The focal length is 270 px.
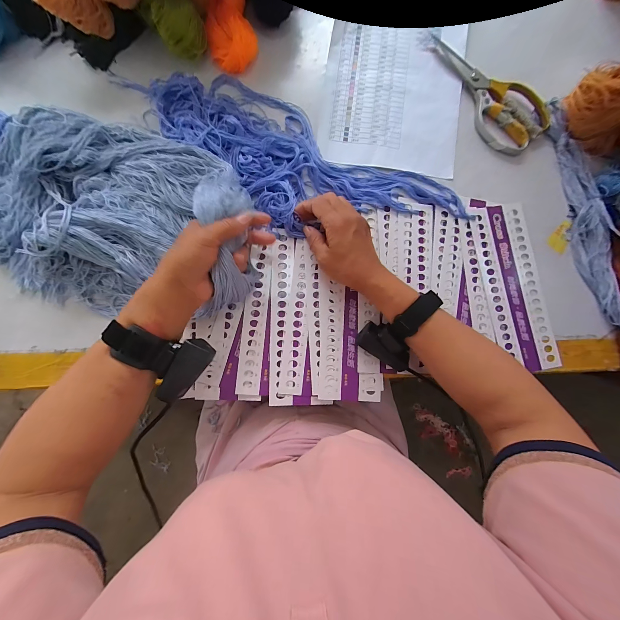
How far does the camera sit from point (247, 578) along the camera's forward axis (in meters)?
0.15

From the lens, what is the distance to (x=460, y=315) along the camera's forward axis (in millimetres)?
381

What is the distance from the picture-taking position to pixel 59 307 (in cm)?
36.5

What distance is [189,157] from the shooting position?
0.35 meters

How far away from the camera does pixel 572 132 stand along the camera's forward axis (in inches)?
16.01

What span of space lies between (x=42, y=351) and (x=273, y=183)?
1.265 ft

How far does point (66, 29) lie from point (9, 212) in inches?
11.42

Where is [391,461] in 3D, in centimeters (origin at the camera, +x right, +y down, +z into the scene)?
(7.2, 13.3, 23.4)

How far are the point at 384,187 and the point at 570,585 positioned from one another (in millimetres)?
413

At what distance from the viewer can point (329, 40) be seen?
417 mm

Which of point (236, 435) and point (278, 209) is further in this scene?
point (236, 435)

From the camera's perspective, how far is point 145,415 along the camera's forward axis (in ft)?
3.15

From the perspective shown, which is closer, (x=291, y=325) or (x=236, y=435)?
(x=291, y=325)

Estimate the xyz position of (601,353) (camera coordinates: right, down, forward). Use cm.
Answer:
(42.7, 6.4, 39.3)

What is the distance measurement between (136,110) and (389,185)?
1.274ft

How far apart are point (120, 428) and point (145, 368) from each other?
0.07m

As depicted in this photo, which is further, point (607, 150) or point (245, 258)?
point (607, 150)

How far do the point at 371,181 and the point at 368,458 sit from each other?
358mm

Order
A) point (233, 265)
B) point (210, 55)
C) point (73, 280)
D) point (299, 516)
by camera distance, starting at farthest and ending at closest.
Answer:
point (210, 55) → point (73, 280) → point (233, 265) → point (299, 516)

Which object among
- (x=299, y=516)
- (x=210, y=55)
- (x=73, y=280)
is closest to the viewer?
(x=299, y=516)

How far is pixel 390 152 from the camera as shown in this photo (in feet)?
1.30

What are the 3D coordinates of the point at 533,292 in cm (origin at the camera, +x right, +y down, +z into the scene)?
(32.5, -2.6, 38.9)

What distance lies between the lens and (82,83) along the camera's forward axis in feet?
1.29
